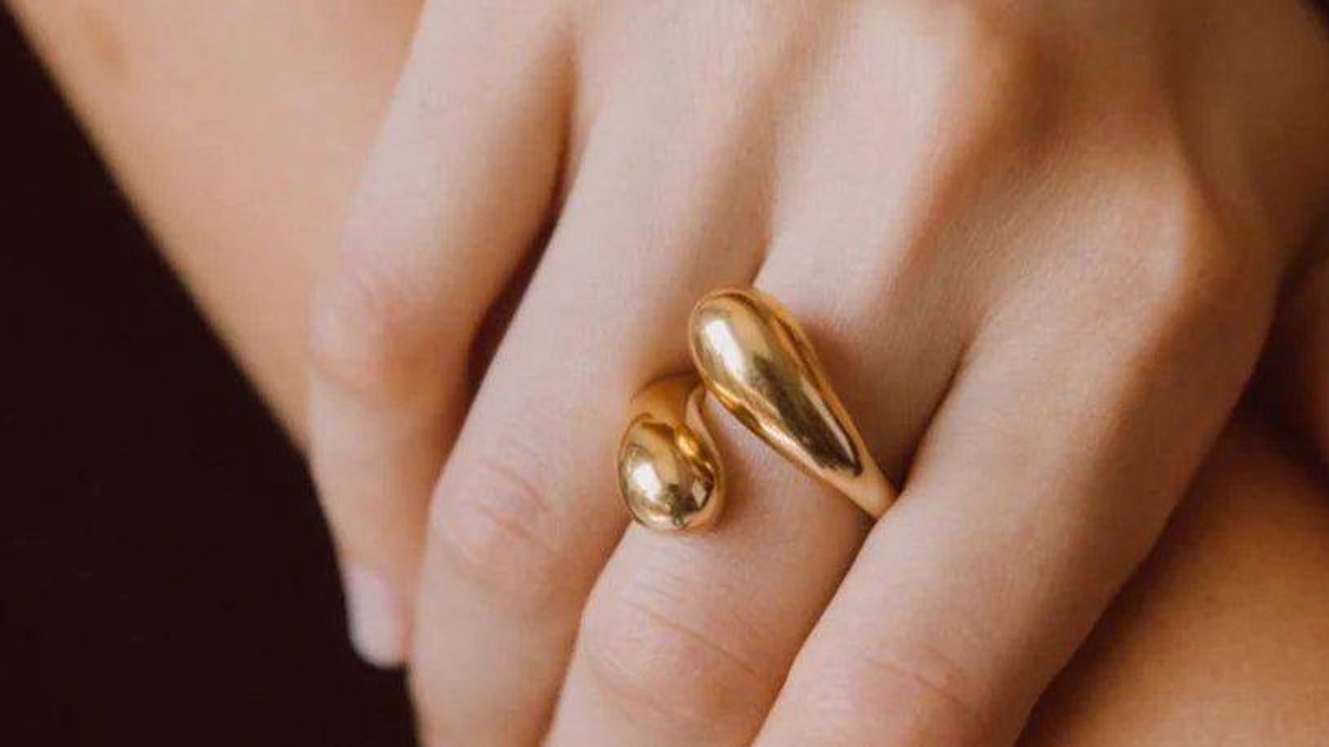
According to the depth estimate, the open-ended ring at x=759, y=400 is 23.4 cm from the camera.
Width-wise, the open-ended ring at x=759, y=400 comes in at 2.1 cm.
